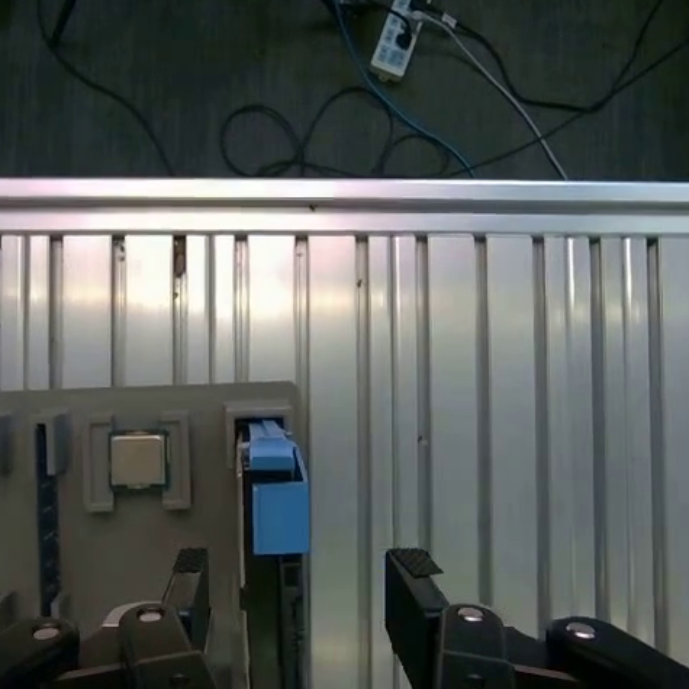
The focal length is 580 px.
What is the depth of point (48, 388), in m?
0.368
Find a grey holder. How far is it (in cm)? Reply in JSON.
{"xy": [89, 573], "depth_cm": 35.8}
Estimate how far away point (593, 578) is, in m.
0.377
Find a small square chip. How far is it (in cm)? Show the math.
Position in the image: (138, 459)
Edges: (138, 431), (138, 489)
Size in the image = 489 − 431 = 58 px
Physical size ≈ 3.5 cm
Distance = focal length × physical size ÷ size in the image = 580 × 3.5 ÷ 58 = 35.0 cm
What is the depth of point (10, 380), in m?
0.368
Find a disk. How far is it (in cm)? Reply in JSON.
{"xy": [273, 501], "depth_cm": 21.3}
